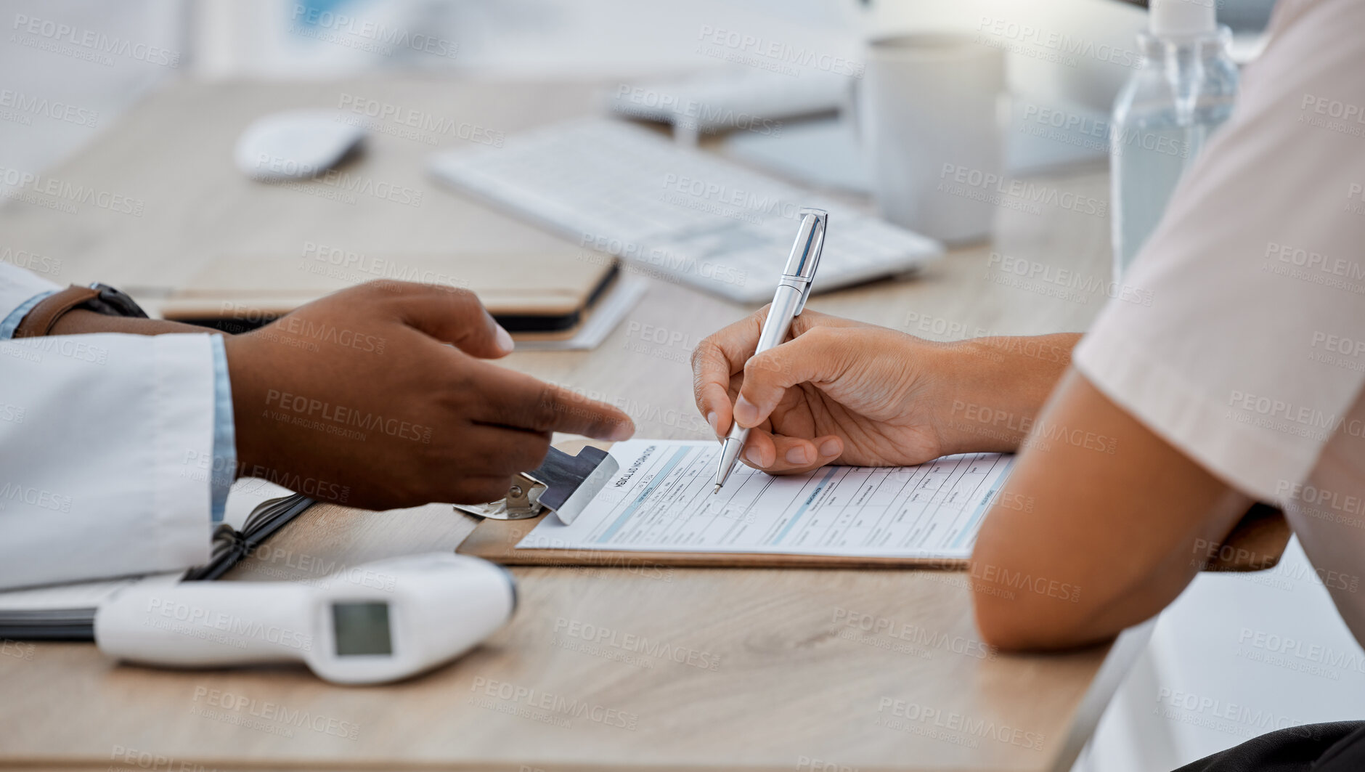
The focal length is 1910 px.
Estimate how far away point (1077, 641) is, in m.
0.677
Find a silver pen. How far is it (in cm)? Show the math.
Pixel: (783, 314)
Endpoints: (714, 492), (820, 210)
Apparent size = sqrt((820 - 714)^2 + (492 - 210)^2) = 301 px
Actual size ≈ 13.3 cm
Distance from the camera = focal length * actual size / apparent size = 1910 * 13.3 / 301 = 84.4 cm
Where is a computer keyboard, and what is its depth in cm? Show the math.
Pixel: (671, 209)
Endpoints: (434, 156), (938, 254)
Apparent size = sqrt((938 - 434)^2 + (254 - 156)^2) = 513 px
Actual size ≈ 31.1 cm
Distance from the camera = focal length * actual size / apparent size = 1910 * 31.1 / 513 = 115.8 cm
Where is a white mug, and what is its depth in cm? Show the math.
Pixel: (934, 131)
Endpoints: (926, 33), (944, 241)
Apparent size = sqrt((944 - 926)^2 + (241 - 33)^2) = 209 px
Actual size ≈ 11.9 cm
Distance from the camera = focal length * actual size / apparent size = 1910 * 11.9 / 209 = 108.8 cm
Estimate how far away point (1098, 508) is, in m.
0.658
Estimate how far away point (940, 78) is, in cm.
106.7
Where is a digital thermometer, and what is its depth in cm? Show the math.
Pixel: (316, 618)
Endpoints: (94, 634), (512, 606)
Apparent size = sqrt((512 - 94)^2 + (634 - 606)^2) = 419 px
Actual size ≈ 14.6 cm
Distance from the camera = focal length * actual size / apparent size = 1910 * 14.6 / 419 = 66.6 cm
